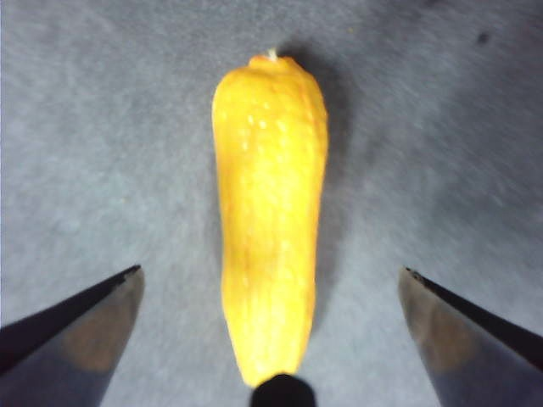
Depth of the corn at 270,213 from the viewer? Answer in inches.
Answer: 5.1
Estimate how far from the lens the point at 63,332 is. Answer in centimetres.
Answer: 8.5
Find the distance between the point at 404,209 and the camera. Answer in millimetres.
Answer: 168
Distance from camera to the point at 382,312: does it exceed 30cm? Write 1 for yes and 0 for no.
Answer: 0
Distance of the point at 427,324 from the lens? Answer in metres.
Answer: 0.116
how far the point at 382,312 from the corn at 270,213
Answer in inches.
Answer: 3.4
